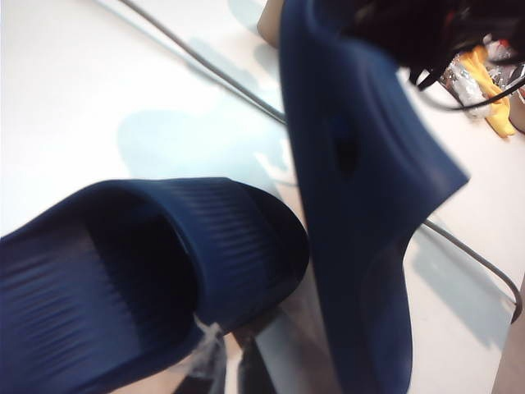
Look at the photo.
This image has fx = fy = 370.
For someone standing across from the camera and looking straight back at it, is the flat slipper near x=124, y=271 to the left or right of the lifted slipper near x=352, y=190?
right
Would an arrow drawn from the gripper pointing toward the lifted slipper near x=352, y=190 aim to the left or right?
right
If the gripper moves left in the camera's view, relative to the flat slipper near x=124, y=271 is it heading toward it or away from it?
toward it
